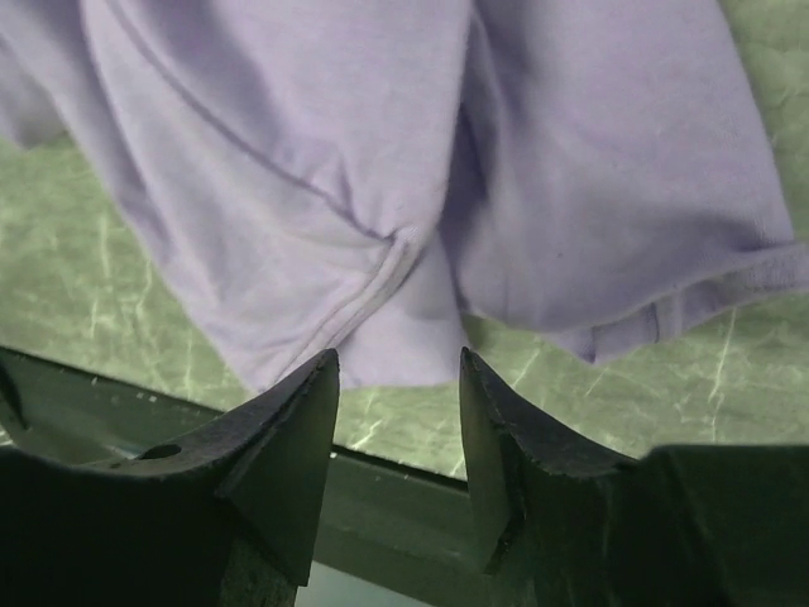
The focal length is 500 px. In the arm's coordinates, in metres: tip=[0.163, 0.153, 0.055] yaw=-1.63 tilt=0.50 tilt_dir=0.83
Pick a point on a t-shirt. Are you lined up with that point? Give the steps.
T-shirt: at (381, 152)
Going straight down, the gripper lands at: (437, 307)
Gap right in the image ~ -0.012 m
Gap up in the image ~ 0.057 m
Image right, in the arm's axes = (cos(yaw), sin(yaw)) = (cos(-1.63), sin(-1.63)) = (-0.059, -0.998)
Image up, in the arm's axes = (-sin(yaw), cos(yaw)) = (0.998, -0.059)
Move = gap right * image right + gap up * image up = -0.012 * (-0.059, -0.998) + 0.057 * (0.998, -0.059) = (0.058, 0.009) m
Goal = tip + move = (0.163, 0.153) + (0.058, 0.009) = (0.221, 0.162) m
Length of the move = sqrt(0.058**2 + 0.009**2) = 0.059 m
Lined up (within 0.02 m)? 0.059 >= 0.02, so no
